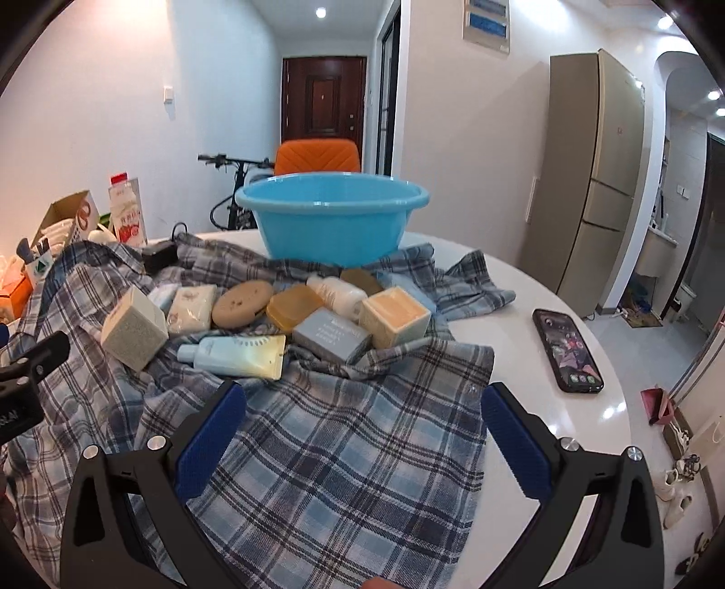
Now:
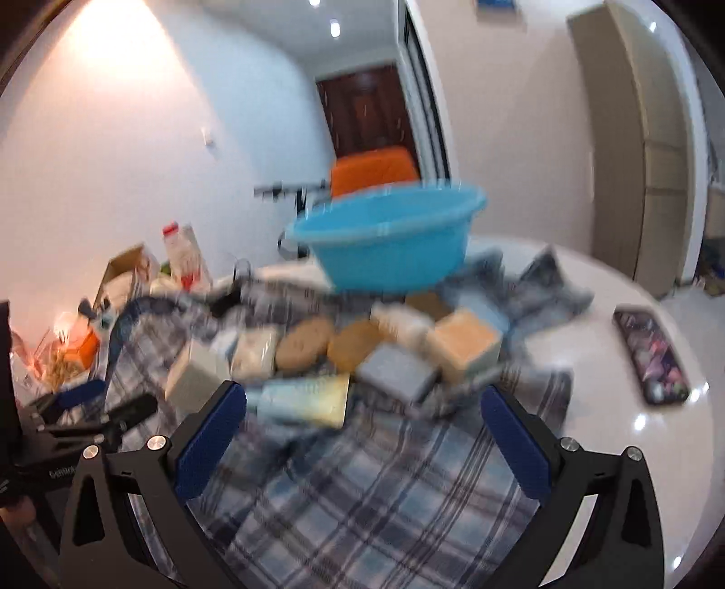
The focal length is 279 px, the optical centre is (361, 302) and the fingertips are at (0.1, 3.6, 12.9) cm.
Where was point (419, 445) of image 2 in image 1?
[353, 402]
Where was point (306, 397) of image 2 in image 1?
[243, 353]
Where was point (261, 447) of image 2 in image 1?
[199, 396]
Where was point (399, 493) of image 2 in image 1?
[337, 444]
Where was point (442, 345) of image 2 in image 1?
[376, 315]
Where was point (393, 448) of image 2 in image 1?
[328, 404]
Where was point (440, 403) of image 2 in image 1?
[373, 366]
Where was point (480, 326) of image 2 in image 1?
[410, 303]
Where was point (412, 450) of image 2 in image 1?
[347, 406]
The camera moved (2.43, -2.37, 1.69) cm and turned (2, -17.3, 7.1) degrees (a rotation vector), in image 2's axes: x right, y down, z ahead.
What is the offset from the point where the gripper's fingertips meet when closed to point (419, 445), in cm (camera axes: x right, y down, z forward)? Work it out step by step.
In image 1: (353, 402)
Lens distortion: too large to triangulate
Depth by eye ≈ 18.6 cm
Right of the camera ≈ 4.3 cm
Down from the camera ≈ 10.6 cm
Offset = (right, down, depth) − fingertips = (4.3, 10.6, 18.6) − (0.1, 3.6, 12.9) = (4.2, 7.0, 5.7) cm
Between the fingers? no
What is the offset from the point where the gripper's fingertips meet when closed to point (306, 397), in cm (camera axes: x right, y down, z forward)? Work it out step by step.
In image 1: (243, 353)
Lens distortion: too large to triangulate
Depth by eye ≈ 24.2 cm
Right of the camera ≈ -5.0 cm
Down from the camera ≈ 8.6 cm
Offset = (right, down, depth) − fingertips = (-5.0, 8.6, 24.2) − (0.1, 3.6, 12.9) = (-5.1, 5.0, 11.3) cm
Between the fingers? no
